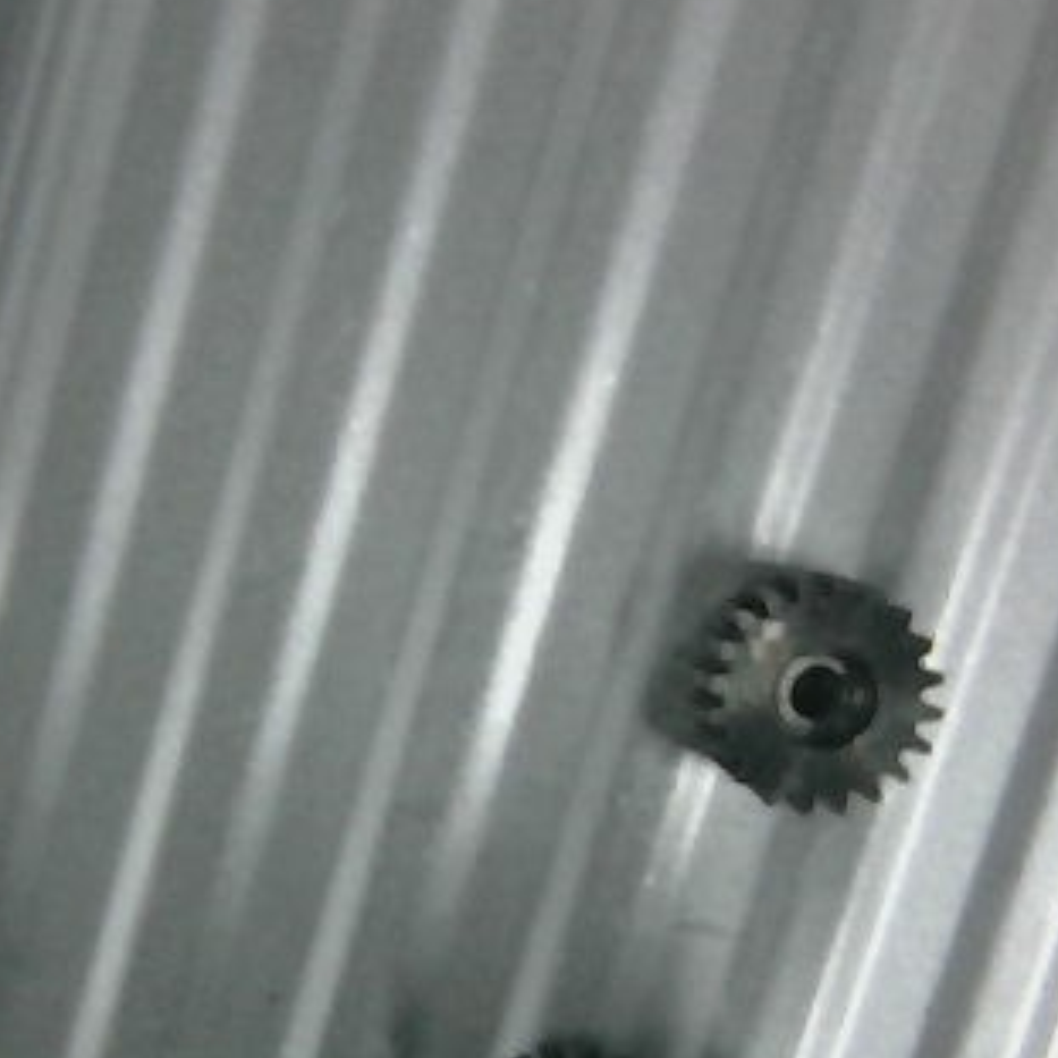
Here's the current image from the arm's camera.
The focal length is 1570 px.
**I need the width of the bearing gear near (807, 671).**
0.02 meters

**Find the depth of the bearing gear near (807, 671).**
0.14 meters

